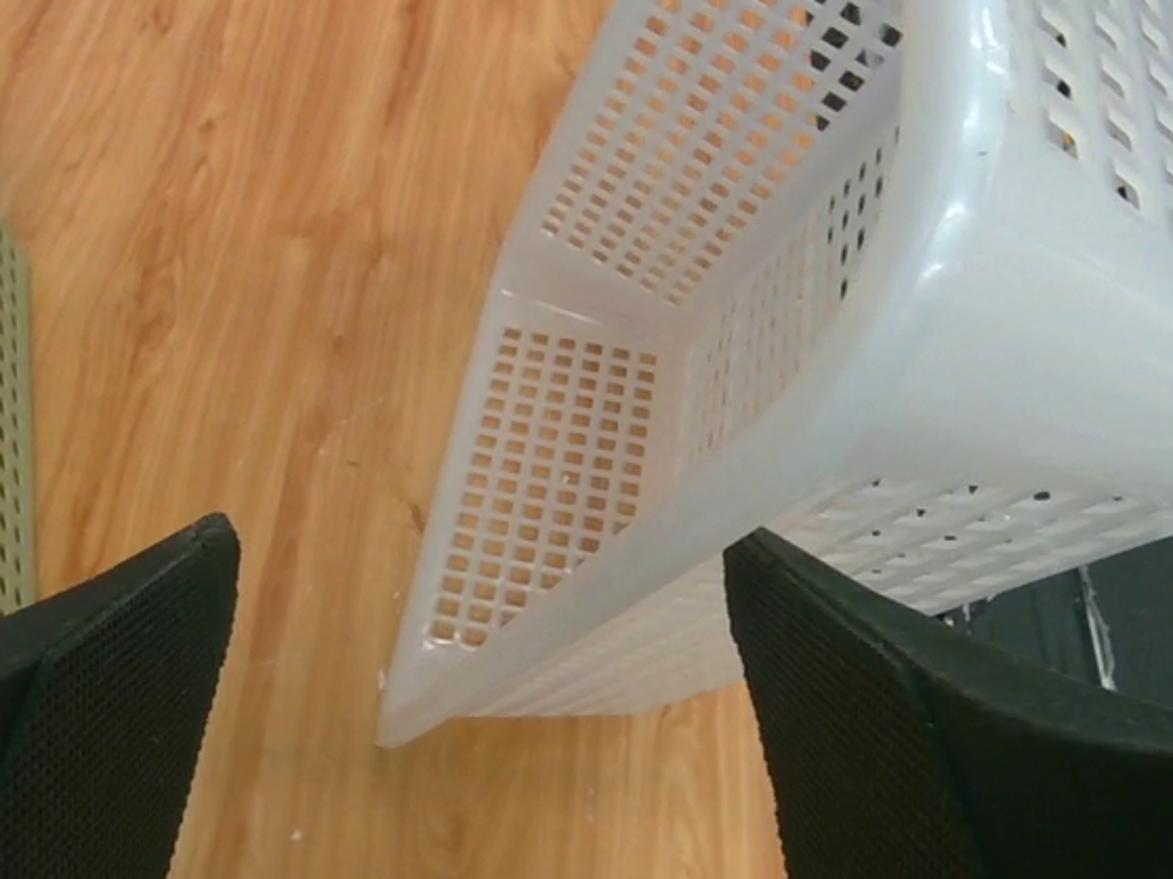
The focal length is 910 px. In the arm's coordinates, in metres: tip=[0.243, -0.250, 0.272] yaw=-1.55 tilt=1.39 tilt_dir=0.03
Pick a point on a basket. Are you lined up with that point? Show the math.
Basket: pixel (902, 316)
Spot straight below the gripper: (515, 777)
Error right in the picture ≈ 0.054 m
Error up in the picture ≈ 0.010 m
Picture right, in the arm's axes = (cos(yaw), sin(yaw)) = (cos(-1.55), sin(-1.55)) = (0.021, -1.000)
Picture up, in the arm's axes = (-sin(yaw), cos(yaw)) = (1.000, 0.021)
Move = error right · picture right + error up · picture up = 0.054 · (0.021, -1.000) + 0.010 · (1.000, 0.021) = (0.011, -0.054) m
Goal = tip + move = (0.243, -0.250) + (0.011, -0.054) = (0.254, -0.304) m
Distance to move = √(0.011² + (-0.054)²) = 0.055 m
Lined up (within 0.02 m)? 0.055 ≥ 0.02, so no
